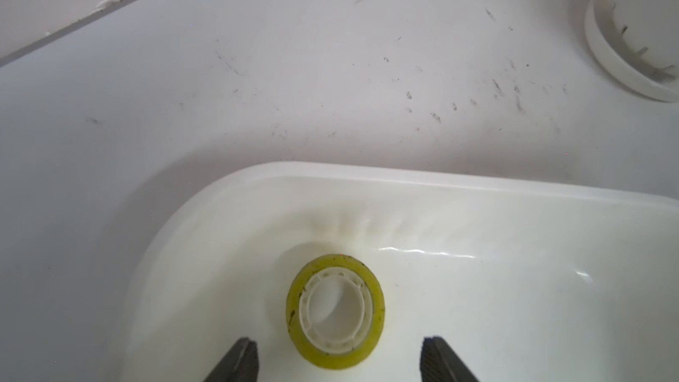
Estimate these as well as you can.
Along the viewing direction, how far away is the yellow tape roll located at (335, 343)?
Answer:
14 centimeters
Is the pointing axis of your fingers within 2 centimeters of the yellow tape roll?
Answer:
no
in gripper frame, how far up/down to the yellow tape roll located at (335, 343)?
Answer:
down by 4 centimeters
